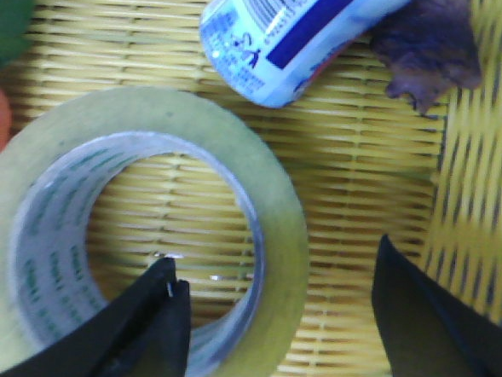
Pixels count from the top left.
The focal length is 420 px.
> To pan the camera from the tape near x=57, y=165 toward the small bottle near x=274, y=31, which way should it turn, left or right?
Right
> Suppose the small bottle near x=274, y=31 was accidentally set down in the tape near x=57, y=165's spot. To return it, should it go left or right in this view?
Right
